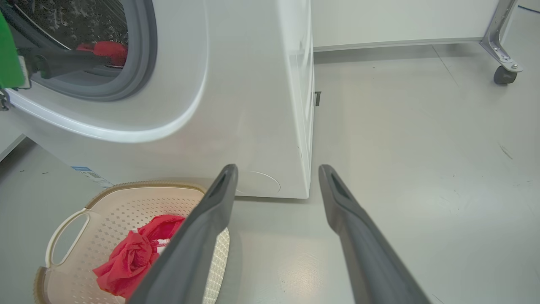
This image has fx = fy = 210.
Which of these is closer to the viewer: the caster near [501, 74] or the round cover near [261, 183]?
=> the round cover
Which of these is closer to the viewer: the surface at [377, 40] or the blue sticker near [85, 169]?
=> the blue sticker near [85, 169]
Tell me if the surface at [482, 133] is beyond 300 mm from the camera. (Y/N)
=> Y
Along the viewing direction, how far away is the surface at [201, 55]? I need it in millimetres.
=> about 240 mm
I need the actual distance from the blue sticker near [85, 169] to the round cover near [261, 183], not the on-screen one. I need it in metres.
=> about 0.441 m
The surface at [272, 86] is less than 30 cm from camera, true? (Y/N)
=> Y
